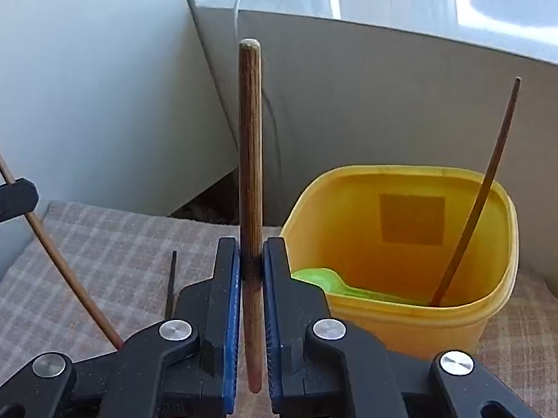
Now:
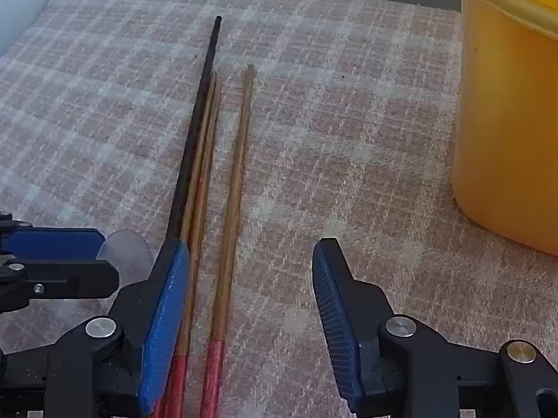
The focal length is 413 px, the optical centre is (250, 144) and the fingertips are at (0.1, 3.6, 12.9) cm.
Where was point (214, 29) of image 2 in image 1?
[172, 260]
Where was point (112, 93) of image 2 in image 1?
[106, 307]
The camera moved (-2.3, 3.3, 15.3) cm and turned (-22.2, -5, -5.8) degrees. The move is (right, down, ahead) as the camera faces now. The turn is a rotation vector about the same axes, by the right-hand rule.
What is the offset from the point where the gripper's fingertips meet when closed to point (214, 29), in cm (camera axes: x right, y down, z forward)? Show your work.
Same point in image 1: (172, 260)
Lens distortion: too large to triangulate
Depth ≈ 29.0 cm
Right of the camera ≈ -2.6 cm
Down from the camera ≈ -8.3 cm
Offset = (right, down, depth) - fingertips = (-2.6, -8.3, 29.0) - (0.1, 3.6, 12.9) = (-2.7, -11.9, 16.1) cm
Is that point where the fingertips would close? no
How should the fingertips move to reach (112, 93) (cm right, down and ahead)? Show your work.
Same point in image 1: (106, 307)
Lens distortion: too large to triangulate
Depth ≈ 29.4 cm
Right of the camera ≈ -10.3 cm
Down from the camera ≈ -3.8 cm
Offset = (right, down, depth) - fingertips = (-10.3, -3.8, 29.4) - (0.1, 3.6, 12.9) = (-10.4, -7.4, 16.5) cm
Is that point where the fingertips would close? no
